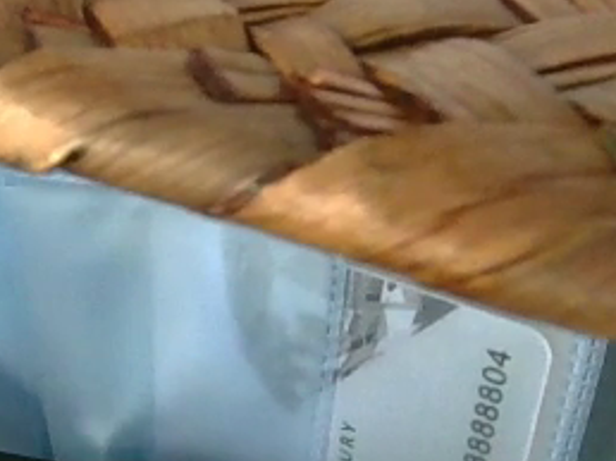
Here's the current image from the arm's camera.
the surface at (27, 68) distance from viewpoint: 4.7 centimeters
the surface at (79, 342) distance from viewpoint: 13.5 centimeters
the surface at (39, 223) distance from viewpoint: 13.1 centimeters
